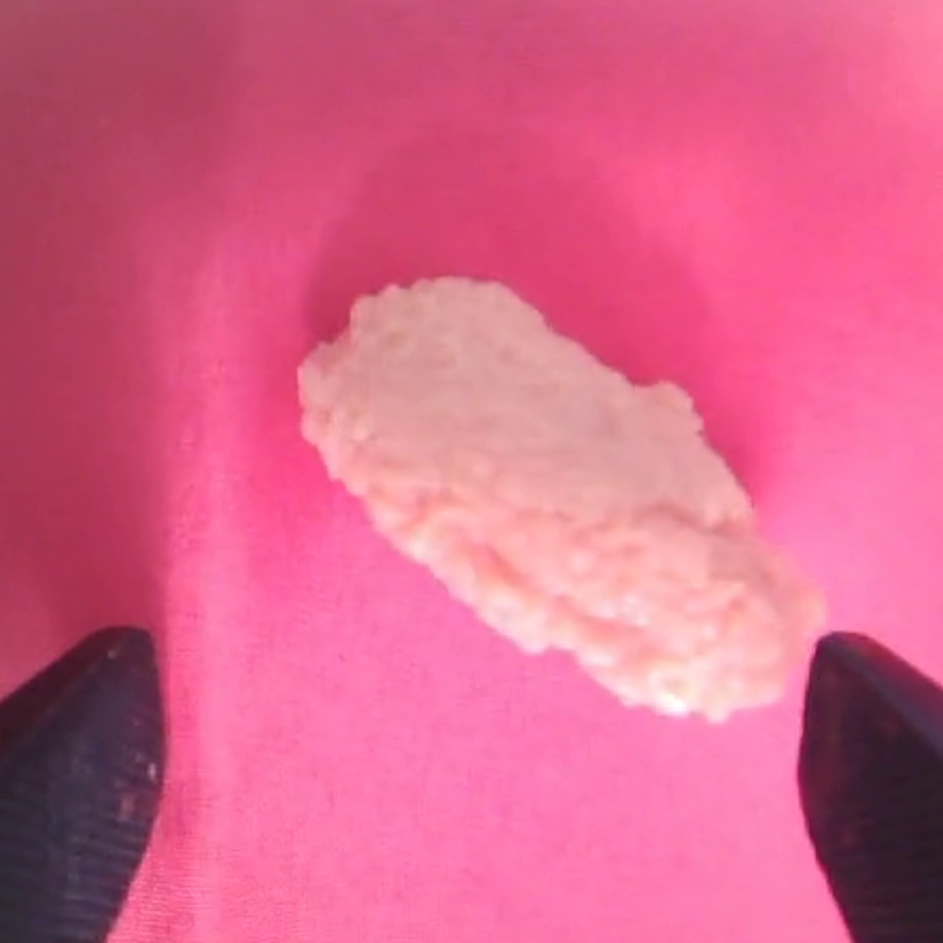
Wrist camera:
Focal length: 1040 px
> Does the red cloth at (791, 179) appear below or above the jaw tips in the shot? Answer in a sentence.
The red cloth at (791, 179) appears above the jaw tips in the shot.
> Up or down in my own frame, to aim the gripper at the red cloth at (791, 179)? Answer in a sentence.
You'd move up.
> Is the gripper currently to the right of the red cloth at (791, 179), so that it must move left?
no
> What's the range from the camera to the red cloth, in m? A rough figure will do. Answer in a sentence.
The depth of the red cloth is 0.15 m.
